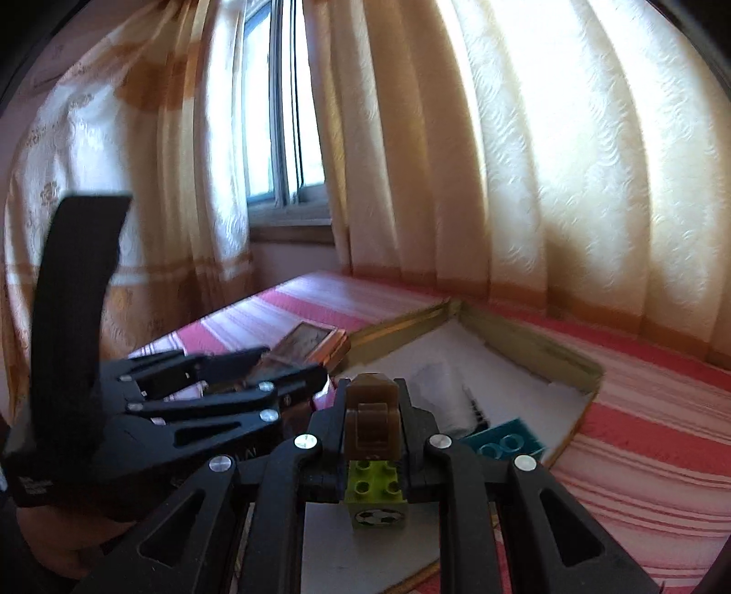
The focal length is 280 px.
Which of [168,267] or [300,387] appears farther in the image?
[168,267]

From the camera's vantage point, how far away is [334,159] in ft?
1.613

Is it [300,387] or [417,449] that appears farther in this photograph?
[300,387]

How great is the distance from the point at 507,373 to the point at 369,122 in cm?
42.1

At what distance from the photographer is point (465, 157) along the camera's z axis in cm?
32.9

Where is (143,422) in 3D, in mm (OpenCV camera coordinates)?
(-81, 39, 71)

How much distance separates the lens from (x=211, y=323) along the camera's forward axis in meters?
0.424

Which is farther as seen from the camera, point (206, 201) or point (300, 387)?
point (206, 201)

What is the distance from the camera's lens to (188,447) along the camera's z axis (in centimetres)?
6.7

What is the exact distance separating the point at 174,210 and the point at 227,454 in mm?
1123

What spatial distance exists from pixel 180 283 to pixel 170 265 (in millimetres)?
86

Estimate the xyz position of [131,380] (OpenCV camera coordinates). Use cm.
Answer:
(-11.6, 3.2, 9.8)

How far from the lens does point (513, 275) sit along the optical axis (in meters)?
0.367

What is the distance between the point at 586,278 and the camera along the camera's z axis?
0.303 metres

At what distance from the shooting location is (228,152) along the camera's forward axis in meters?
0.693

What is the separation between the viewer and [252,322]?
0.419 meters

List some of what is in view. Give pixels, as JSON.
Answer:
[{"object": "window", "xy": [283, 114]}]

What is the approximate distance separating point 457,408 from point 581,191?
1.126 ft
